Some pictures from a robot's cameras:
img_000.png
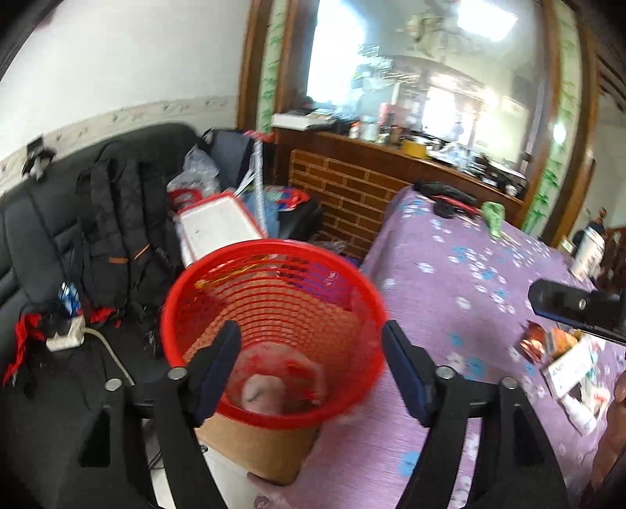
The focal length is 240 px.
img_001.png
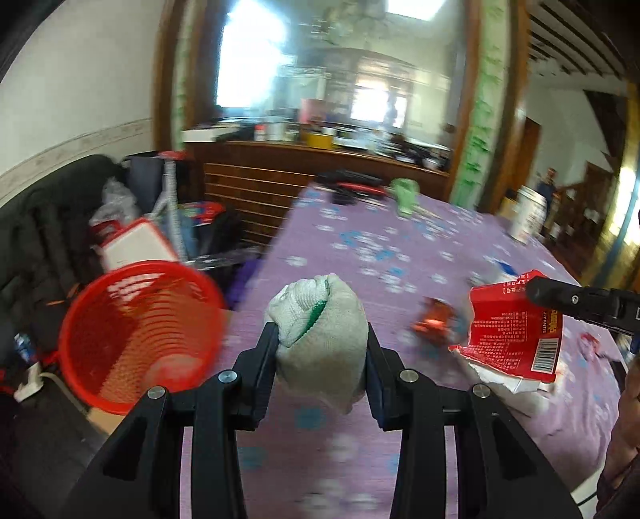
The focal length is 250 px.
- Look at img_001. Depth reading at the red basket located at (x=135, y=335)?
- ~28.4 cm.
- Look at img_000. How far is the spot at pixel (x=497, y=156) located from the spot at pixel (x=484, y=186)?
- ~27.0 cm.
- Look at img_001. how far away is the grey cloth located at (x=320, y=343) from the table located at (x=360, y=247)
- ~37.0 cm.
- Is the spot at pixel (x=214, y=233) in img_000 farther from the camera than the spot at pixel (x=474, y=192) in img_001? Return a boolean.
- False
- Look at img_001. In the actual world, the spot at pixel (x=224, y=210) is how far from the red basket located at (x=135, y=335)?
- ~81.2 cm.
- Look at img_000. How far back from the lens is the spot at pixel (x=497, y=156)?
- ~78.3 cm.
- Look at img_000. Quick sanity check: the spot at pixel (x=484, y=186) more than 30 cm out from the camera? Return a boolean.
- True
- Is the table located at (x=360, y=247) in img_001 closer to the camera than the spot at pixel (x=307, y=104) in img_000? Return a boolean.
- True
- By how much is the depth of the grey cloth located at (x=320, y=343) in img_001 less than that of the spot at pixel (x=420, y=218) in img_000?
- 41.8 cm.
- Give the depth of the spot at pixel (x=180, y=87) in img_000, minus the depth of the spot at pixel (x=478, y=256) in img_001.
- 40.8 cm.
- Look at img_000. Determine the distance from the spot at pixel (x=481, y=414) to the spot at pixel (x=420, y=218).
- ~51.4 cm.
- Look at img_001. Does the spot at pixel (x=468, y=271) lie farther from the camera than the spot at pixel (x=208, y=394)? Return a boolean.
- True
